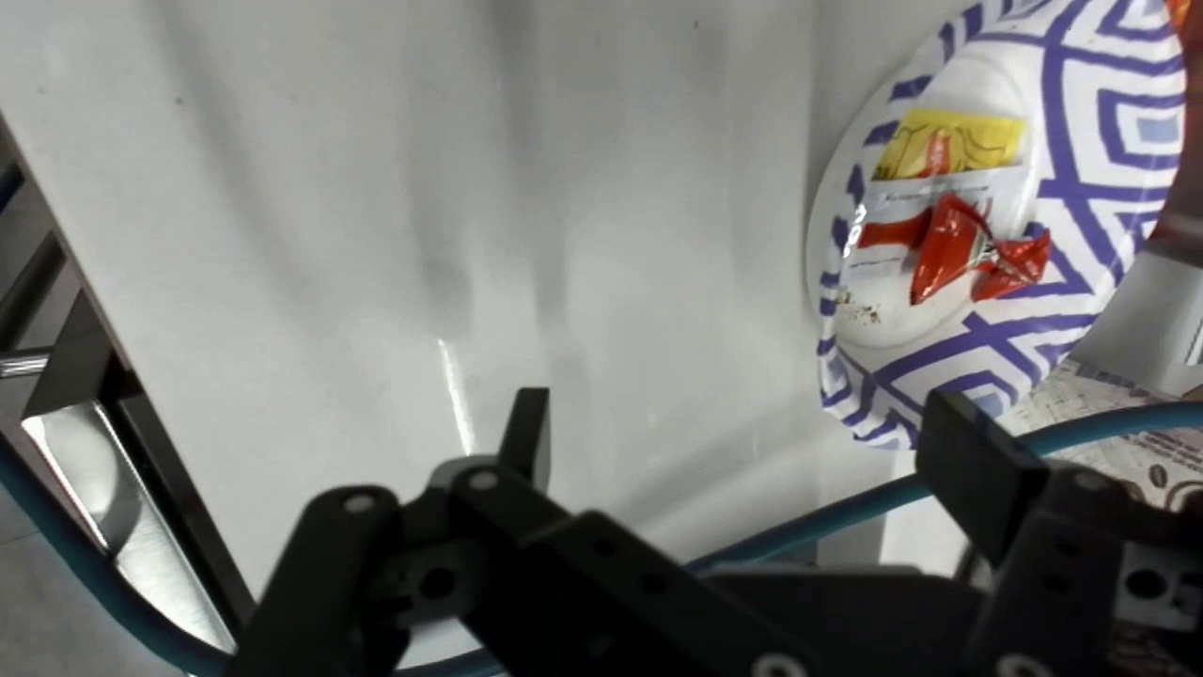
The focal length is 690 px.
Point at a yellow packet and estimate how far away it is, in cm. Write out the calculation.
Location: (945, 142)
Edge pixels: (946, 111), (950, 172)
Span in the image = sqrt((950 - 946)^2 + (172 - 111)^2) = 61 px
Actual span ≈ 1.9 cm
Depth = focal length * actual span / span in the image = 690 * 1.9 / 61 = 21.5 cm
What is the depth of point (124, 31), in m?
0.122
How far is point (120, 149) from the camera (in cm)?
13.0
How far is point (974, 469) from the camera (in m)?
0.138
